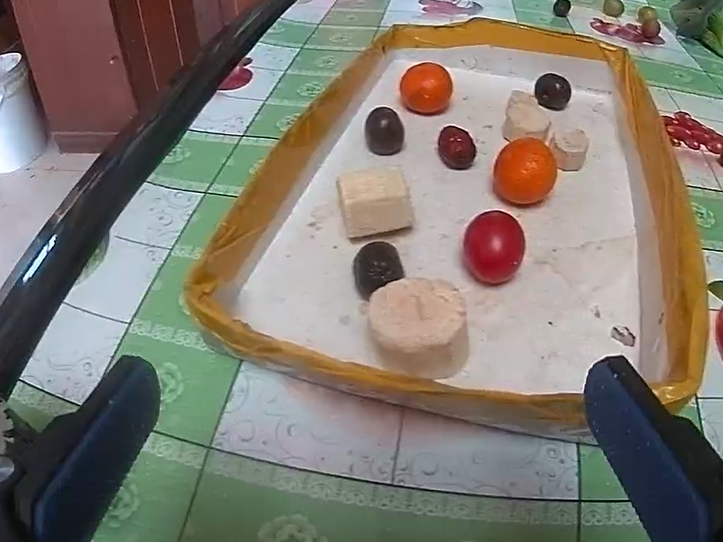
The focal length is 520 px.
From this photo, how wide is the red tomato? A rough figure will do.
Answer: 3 centimetres.
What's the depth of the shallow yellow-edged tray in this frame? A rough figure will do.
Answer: 22 centimetres.
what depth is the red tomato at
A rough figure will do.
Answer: 22 centimetres.
